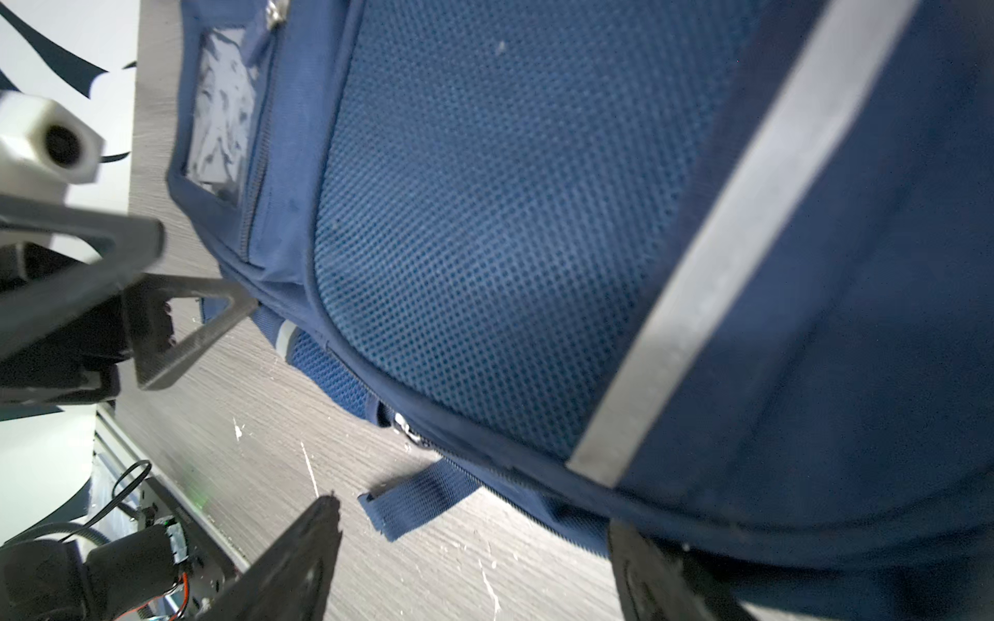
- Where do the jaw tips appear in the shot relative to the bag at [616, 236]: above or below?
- below
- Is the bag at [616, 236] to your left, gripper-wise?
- nope
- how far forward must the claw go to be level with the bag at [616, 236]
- ~0.008 m
